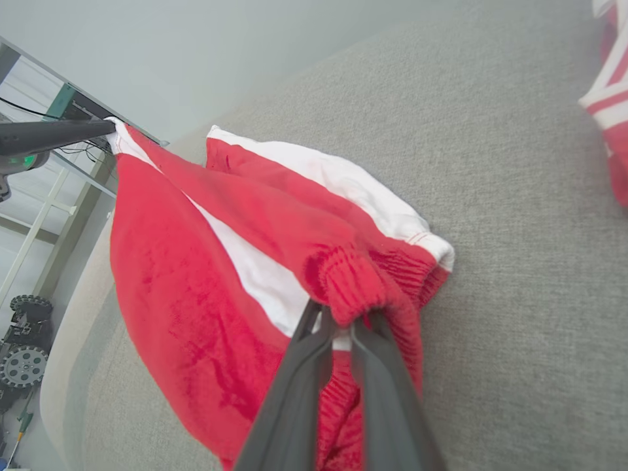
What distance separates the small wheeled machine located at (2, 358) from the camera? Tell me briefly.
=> The small wheeled machine located at (2, 358) sits 1.495 m from the camera.
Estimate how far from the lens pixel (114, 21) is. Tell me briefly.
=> Pixel (114, 21) lies at roughly 0.719 m from the camera.
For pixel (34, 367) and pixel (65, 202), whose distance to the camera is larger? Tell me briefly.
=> Of the pair pixel (34, 367) and pixel (65, 202), the one farther out is pixel (65, 202).
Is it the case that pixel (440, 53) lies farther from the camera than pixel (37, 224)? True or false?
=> False.
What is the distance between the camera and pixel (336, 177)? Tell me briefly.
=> Pixel (336, 177) is at a depth of 0.196 m.
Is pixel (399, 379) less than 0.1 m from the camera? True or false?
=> True.
